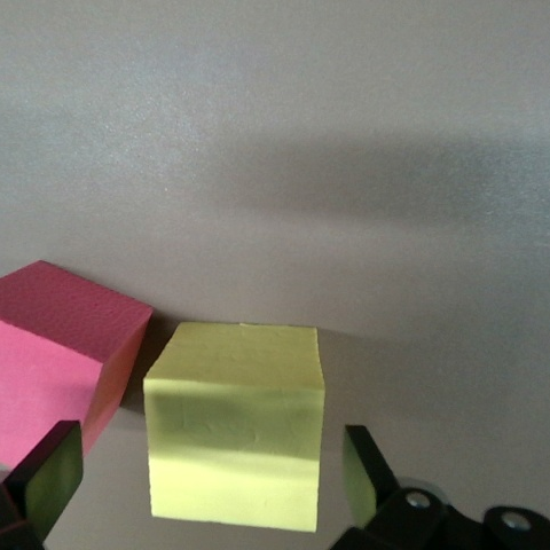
**Point to the crimson cube.**
x=31, y=356

**is there a yellow block here**
Yes

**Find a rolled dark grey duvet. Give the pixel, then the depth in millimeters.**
Not found

